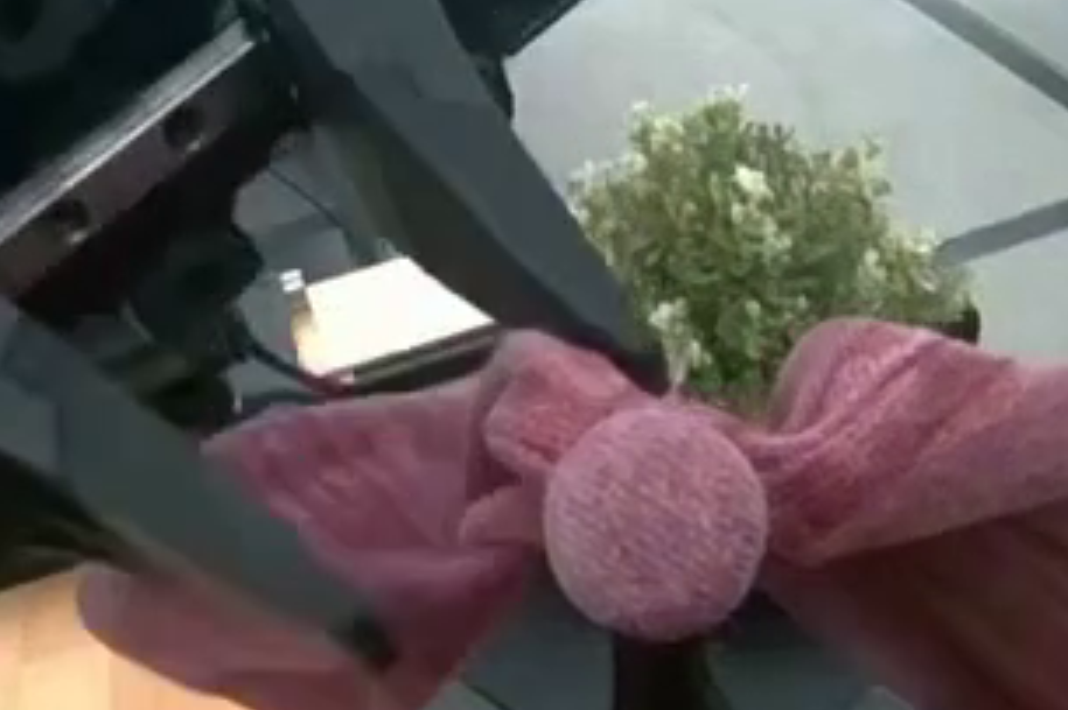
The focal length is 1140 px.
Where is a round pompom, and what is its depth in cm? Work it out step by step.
Pixel: (653, 519)
Opposite edges: (576, 441), (737, 602)
Span in pixels = √((737 − 576)² + (602 − 441)²) = 228 px
True span ≈ 1.8 cm
Distance = focal length × true span / span in pixels = 1140 × 1.8 / 228 = 9.0 cm
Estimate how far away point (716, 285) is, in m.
0.43
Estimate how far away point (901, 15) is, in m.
2.57
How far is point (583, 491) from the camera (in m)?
0.09
